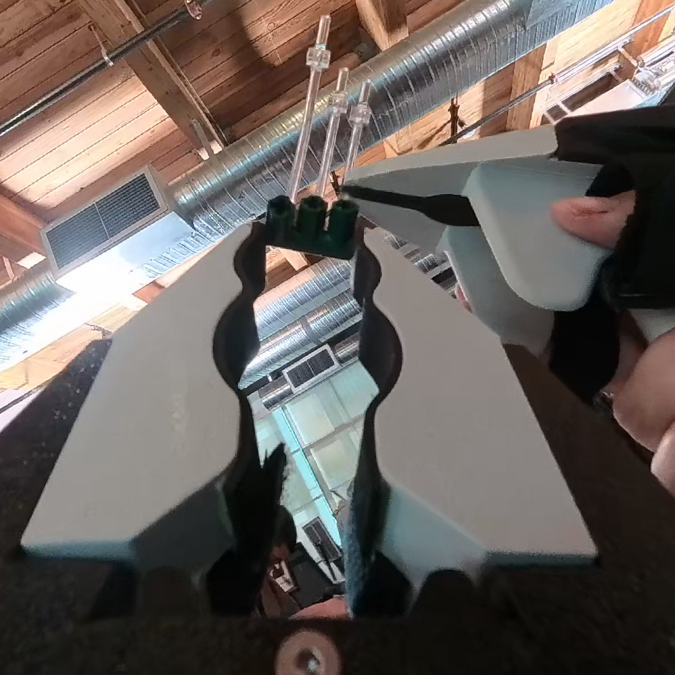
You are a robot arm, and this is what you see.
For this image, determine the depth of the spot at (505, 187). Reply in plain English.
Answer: Somewhere near 165 mm.
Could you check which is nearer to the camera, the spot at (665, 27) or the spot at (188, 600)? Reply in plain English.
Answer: The spot at (188, 600) is closest.
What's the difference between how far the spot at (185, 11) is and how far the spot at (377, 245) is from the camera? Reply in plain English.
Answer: Estimated 1857 mm.
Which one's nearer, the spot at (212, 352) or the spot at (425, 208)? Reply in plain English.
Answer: the spot at (212, 352)
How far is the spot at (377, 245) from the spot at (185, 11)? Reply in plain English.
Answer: I get 2325 mm.
